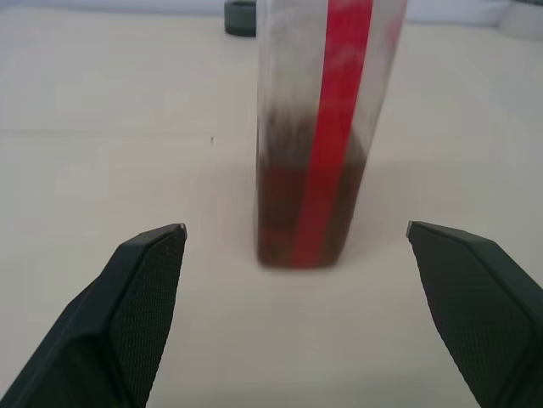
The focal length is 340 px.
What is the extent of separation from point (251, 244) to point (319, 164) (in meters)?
0.06

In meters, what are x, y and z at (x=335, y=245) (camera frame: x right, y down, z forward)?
(0.031, 0.018, 0.162)

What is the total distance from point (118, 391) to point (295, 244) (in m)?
0.10

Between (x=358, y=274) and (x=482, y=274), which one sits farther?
(x=358, y=274)

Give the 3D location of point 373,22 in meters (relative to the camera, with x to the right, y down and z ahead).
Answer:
(0.032, -0.058, 0.104)

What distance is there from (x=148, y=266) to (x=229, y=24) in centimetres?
48.3

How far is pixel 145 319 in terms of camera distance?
0.07 meters

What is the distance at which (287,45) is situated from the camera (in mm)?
108

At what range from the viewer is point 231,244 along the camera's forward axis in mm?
175

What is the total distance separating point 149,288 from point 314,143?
3.23 inches

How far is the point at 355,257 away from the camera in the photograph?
17.0 cm

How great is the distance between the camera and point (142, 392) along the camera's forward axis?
6.7cm

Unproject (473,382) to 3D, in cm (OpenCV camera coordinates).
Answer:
(4.3, 3.7, 7.0)

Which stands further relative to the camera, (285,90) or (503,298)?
(285,90)

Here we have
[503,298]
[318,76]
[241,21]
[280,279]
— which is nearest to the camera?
[503,298]

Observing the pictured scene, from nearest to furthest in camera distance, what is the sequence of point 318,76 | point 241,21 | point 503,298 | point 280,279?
point 503,298
point 318,76
point 280,279
point 241,21

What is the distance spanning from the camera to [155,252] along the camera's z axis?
0.253 ft

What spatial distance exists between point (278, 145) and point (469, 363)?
9.1cm

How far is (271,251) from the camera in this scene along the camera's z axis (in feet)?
0.53

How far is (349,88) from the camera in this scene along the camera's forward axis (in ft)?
0.38

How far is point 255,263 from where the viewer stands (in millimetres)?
166

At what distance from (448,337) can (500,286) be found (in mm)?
22

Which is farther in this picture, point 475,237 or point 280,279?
point 280,279
